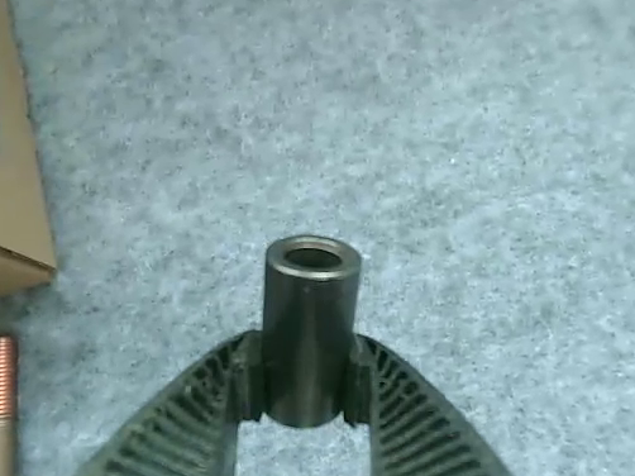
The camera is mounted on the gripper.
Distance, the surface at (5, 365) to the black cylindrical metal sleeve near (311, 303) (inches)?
roughly 5.6 inches
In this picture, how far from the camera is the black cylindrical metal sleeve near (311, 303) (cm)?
roughly 10.6 centimetres
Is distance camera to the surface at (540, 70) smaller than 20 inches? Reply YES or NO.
YES
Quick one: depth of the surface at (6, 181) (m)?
roughly 0.191 metres
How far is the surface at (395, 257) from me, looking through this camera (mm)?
roughly 190 millimetres
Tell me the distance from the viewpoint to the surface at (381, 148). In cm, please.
roughly 20.1 centimetres
